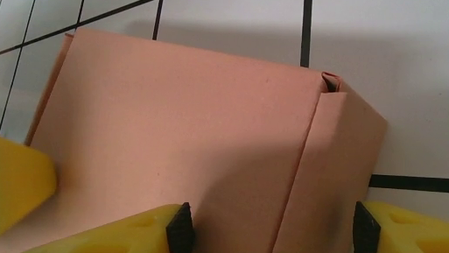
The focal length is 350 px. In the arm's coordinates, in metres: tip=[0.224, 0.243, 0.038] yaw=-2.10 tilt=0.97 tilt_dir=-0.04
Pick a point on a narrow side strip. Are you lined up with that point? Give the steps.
Narrow side strip: pixel (331, 169)
Going straight down, the gripper lands at: (272, 221)
Offset right in the image ~ 0.020 m
Offset up in the image ~ 0.012 m
Image right, in the arm's axes = (cos(yaw), sin(yaw)) = (cos(-2.10), sin(-2.10)) = (-0.505, -0.863)
Image up, in the arm's axes = (-sin(yaw), cos(yaw)) = (0.863, -0.505)
Move = offset right * image right + offset up * image up = 0.020 * (-0.505, -0.863) + 0.012 * (0.863, -0.505) = (0.000, -0.023) m
Target = tip + move = (0.224, 0.243) + (0.000, -0.023) = (0.224, 0.220) m
Distance to move = sqrt(0.000**2 + (-0.023)**2) = 0.023 m
Lined up (within 0.02 m)? 0.023 >= 0.02, so no
